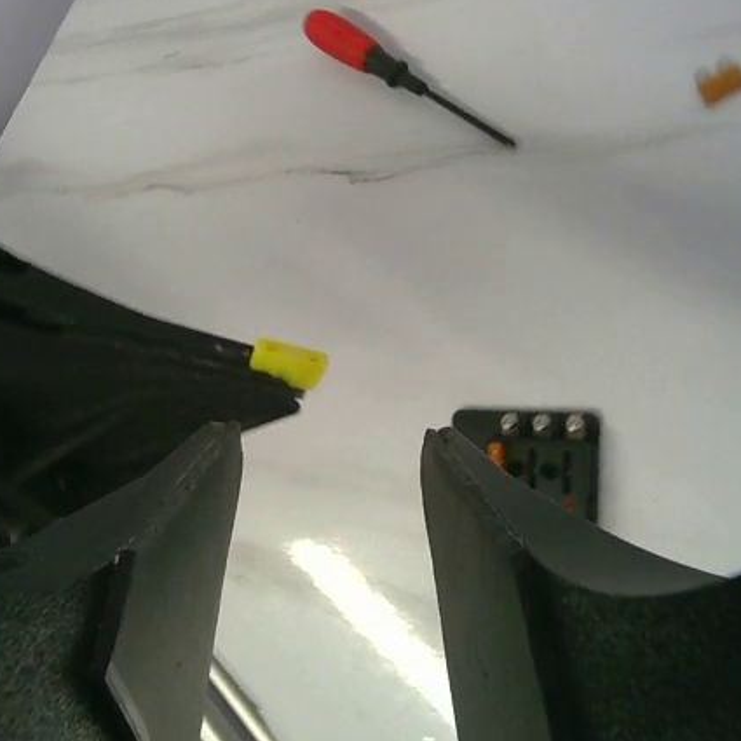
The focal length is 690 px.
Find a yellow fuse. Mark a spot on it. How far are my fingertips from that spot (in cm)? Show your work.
Where the fingertips would meet: pixel (317, 440), depth ≈ 14.9 cm
Yellow fuse: pixel (297, 365), depth ≈ 18.0 cm
Ahead = object depth - fingertip depth = 18.0 - 14.9 = 3.1 cm
Right of the fingertips ≈ -0.6 cm
Down from the fingertips ≈ -1.6 cm
Straight-line distance = √(ahead² + right² + down²) = √(3.1² + (-0.6)² + (-1.6)²) = 3.5 cm
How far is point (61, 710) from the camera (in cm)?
6.0
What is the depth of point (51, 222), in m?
0.565
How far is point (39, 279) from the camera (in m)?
0.180
